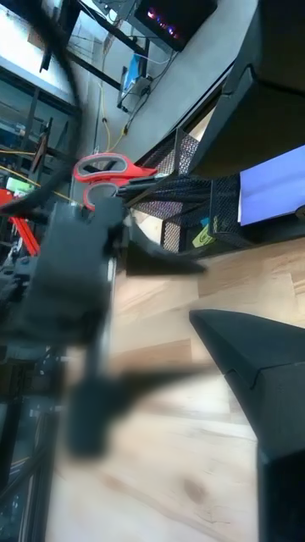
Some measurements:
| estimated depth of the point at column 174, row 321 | 36.9 centimeters |
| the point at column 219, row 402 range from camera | 28.0 centimeters |
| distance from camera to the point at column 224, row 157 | 8.8 centimeters |
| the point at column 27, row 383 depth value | 61.4 centimeters |
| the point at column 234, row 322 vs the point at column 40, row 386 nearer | the point at column 234, row 322 |
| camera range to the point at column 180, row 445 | 30.8 centimeters |
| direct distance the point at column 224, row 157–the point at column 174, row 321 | 30.1 centimeters |
